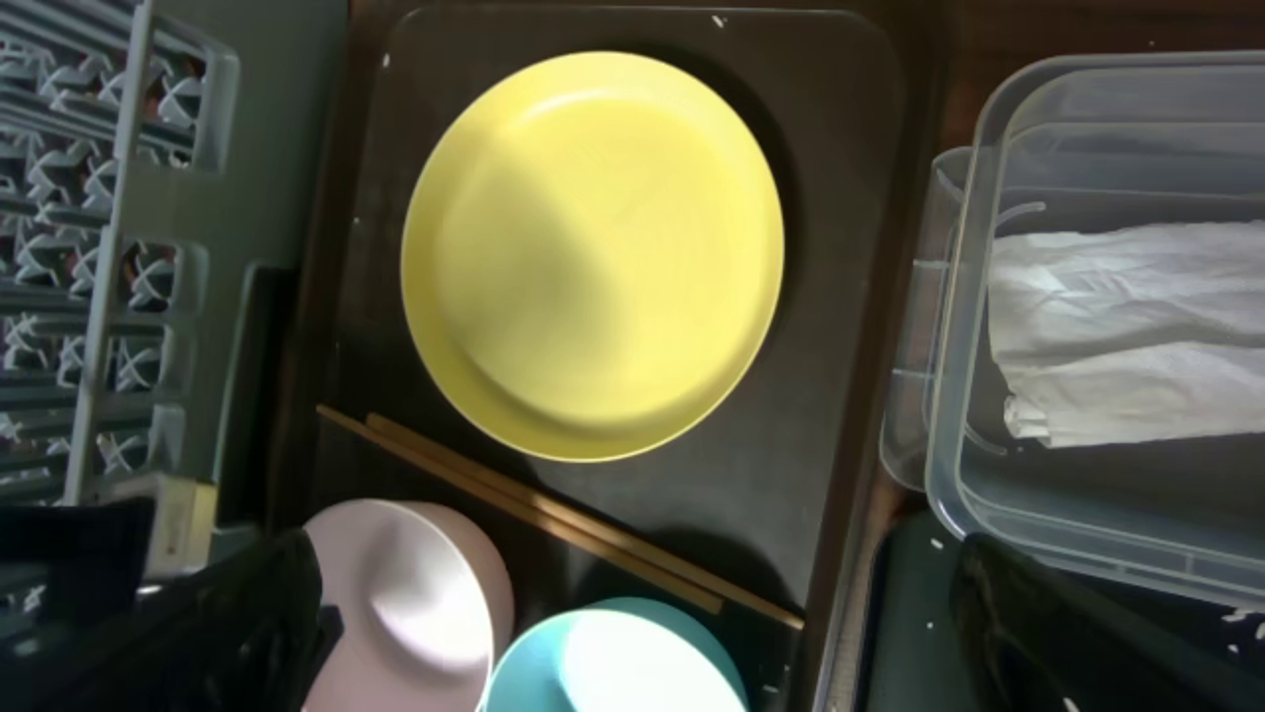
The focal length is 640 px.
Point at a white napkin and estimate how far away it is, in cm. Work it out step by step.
Position in the image: (1127, 337)
Endpoints: (1122, 230), (1136, 441)
Size in the image = sqrt((1136 - 1122)^2 + (441 - 230)^2) = 211 px
Real size ≈ 7.8 cm
Distance = focal length * real size / size in the image = 640 * 7.8 / 211 = 23.7 cm
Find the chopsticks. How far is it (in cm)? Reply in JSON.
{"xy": [576, 519], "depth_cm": 30.8}
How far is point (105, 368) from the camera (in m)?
0.283
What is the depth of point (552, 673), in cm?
28.7
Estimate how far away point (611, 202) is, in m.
0.305
